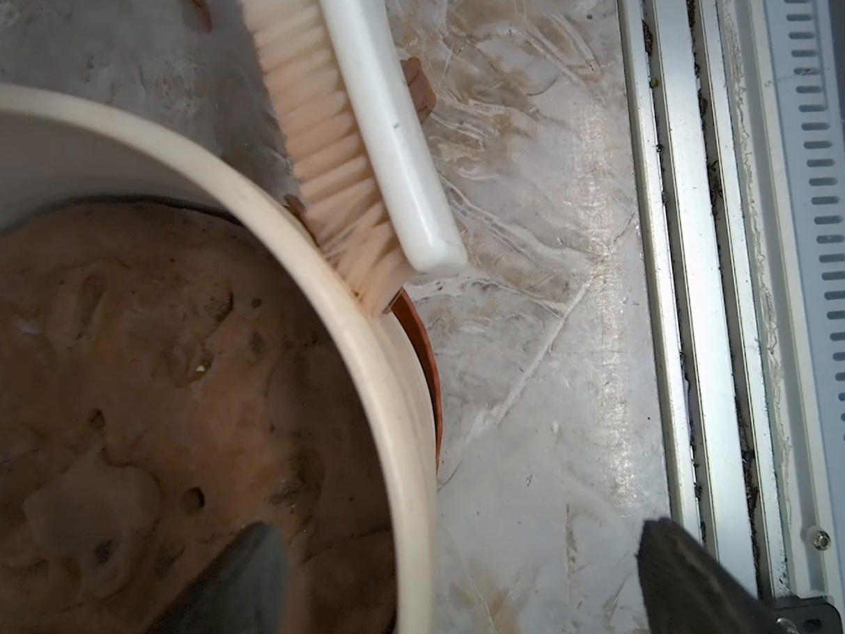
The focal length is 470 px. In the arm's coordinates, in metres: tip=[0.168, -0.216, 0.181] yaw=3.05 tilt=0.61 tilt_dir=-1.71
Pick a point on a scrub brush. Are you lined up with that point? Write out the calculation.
Scrub brush: at (378, 217)
Where the gripper would land if lowered straight down: (456, 421)
Error right in the image ≈ -0.020 m
Error up in the image ≈ 0.064 m
Image right, in the arm's axes = (cos(yaw), sin(yaw)) = (cos(3.05), sin(3.05)) = (-0.996, 0.091)
Image up, in the arm's axes = (-sin(yaw), cos(yaw)) = (-0.091, -0.996)
Move = error right × image right + error up × image up = -0.020 × (-0.996, 0.091) + 0.064 × (-0.091, -0.996) = (0.014, -0.066) m
Goal = tip + move = (0.168, -0.216) + (0.014, -0.066) = (0.182, -0.282) m
Length of the move = √(0.014² + (-0.066)²) = 0.067 m
Lined up (within 0.02 m)? 0.067 ≥ 0.02, so no
